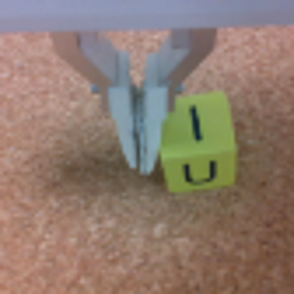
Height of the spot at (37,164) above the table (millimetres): 0
